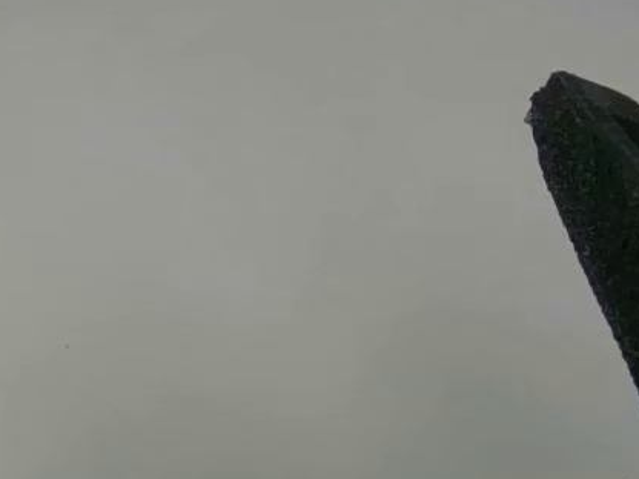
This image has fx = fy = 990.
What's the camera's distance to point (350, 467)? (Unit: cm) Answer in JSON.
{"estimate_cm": 24.9}
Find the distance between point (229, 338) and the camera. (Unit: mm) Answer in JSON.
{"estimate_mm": 269}
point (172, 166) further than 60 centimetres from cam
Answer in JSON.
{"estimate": false}
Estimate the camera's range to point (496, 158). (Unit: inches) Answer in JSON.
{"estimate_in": 13.1}
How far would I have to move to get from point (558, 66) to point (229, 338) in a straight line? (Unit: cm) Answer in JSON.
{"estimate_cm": 16.9}
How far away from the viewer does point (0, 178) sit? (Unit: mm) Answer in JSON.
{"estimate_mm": 297}
